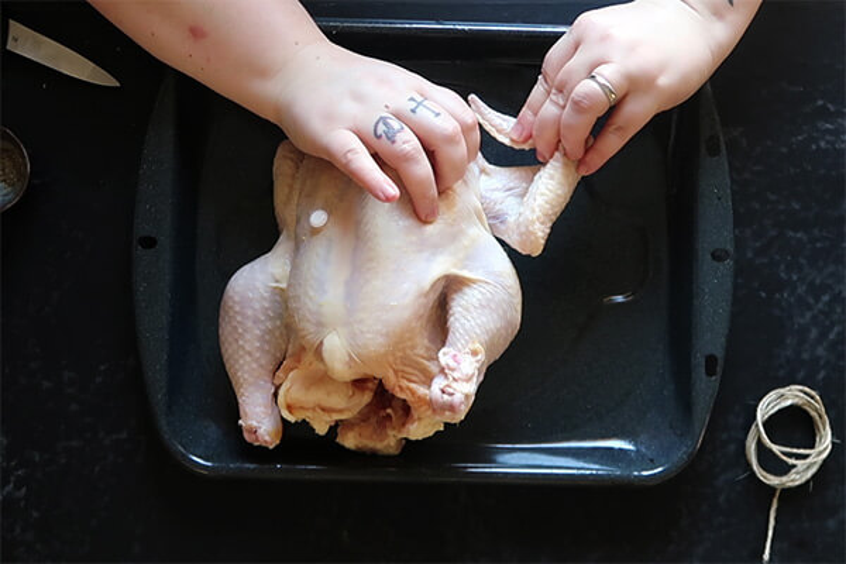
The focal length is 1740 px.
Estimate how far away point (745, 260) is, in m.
1.278
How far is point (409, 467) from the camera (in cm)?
117.8
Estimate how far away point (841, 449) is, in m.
1.265
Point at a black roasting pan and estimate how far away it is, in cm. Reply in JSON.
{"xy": [578, 296], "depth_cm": 123.6}
